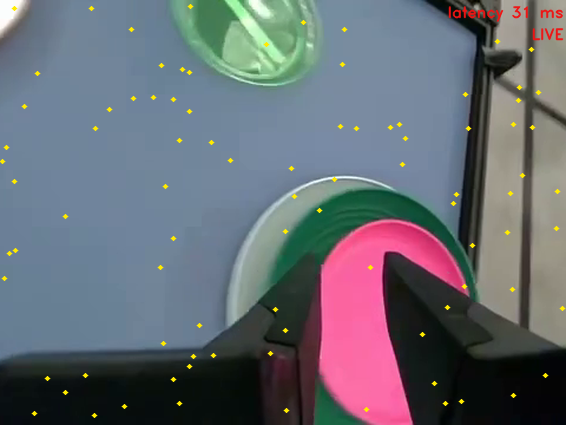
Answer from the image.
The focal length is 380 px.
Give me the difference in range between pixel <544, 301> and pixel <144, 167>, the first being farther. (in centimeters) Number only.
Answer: 145.2
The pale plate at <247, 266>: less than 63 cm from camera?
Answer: yes
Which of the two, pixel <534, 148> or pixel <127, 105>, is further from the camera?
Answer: pixel <534, 148>
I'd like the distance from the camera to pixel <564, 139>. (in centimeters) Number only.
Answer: 216.0
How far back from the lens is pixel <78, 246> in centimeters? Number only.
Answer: 31.2
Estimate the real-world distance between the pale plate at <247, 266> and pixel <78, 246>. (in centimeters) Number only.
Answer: 13.6
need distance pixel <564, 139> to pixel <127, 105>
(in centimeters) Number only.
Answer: 258.5
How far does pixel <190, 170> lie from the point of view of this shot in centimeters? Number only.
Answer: 35.8
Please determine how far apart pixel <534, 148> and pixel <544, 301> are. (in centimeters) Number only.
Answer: 83.6
